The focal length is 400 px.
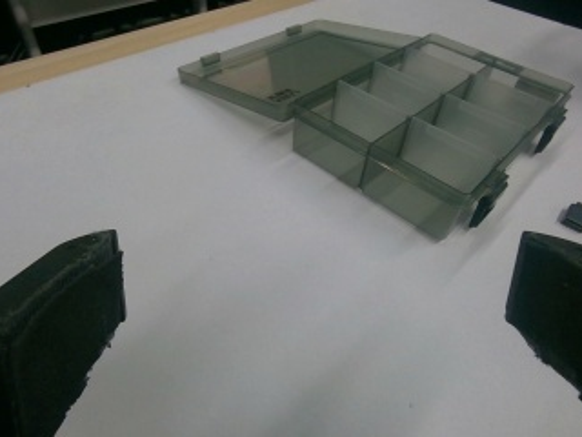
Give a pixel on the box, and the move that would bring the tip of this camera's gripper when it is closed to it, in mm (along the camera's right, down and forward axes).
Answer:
(424, 139), offset (83, -61, 154)

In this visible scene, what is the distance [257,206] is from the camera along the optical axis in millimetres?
258

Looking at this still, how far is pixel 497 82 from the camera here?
0.310 metres

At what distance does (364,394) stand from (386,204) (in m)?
0.123

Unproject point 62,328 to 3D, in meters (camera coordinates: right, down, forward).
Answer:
(-0.037, 0.018, 0.063)

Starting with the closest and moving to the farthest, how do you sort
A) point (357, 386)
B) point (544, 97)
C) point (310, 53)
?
point (357, 386) → point (544, 97) → point (310, 53)

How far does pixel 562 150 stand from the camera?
331 millimetres

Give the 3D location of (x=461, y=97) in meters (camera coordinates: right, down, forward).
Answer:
(0.140, -0.100, 0.328)

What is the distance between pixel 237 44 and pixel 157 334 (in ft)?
1.092

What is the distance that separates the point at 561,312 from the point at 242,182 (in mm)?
217

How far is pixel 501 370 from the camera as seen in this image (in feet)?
0.649

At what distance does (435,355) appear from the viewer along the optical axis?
7.88 inches

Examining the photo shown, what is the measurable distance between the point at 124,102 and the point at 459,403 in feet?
1.049

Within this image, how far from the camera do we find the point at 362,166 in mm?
256

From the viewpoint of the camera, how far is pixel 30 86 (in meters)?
0.334

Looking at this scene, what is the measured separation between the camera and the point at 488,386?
0.192 metres

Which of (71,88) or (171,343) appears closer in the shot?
(171,343)

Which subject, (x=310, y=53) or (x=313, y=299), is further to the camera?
(x=310, y=53)
